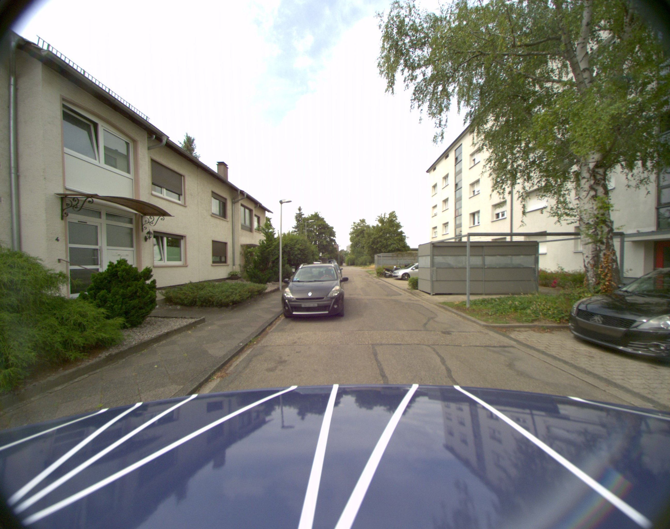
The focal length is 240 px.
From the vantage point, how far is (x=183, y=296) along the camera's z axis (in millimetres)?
7098

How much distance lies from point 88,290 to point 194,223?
8332 millimetres

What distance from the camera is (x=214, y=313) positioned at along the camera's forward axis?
672 cm

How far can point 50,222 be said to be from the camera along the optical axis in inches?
210

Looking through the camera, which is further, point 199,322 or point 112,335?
point 199,322

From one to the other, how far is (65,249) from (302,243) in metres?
20.5

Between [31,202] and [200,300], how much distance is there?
13.1 ft

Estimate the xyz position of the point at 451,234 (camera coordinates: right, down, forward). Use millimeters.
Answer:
(12764, -3597, 25980)

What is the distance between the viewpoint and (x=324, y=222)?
1863 inches

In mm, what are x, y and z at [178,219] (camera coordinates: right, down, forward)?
(-7008, -2122, 10437)

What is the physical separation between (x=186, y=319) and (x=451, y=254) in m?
9.83

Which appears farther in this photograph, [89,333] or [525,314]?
[525,314]

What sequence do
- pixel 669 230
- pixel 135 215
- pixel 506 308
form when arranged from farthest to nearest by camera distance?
pixel 669 230 > pixel 135 215 > pixel 506 308

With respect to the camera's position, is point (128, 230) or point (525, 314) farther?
point (128, 230)

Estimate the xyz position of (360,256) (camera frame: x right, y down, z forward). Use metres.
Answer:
(5.16, -2.22, 50.10)

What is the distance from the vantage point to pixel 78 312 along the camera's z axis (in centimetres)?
353

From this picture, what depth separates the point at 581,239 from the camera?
6381 millimetres

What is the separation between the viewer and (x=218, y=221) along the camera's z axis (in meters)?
13.7

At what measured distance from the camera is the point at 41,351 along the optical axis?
2707 millimetres

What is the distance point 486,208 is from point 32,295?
78.6 ft

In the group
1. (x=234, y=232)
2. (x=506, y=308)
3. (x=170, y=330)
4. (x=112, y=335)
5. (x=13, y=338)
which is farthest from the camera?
(x=234, y=232)

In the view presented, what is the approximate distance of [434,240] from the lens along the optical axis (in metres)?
31.0

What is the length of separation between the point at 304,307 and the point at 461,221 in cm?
2513
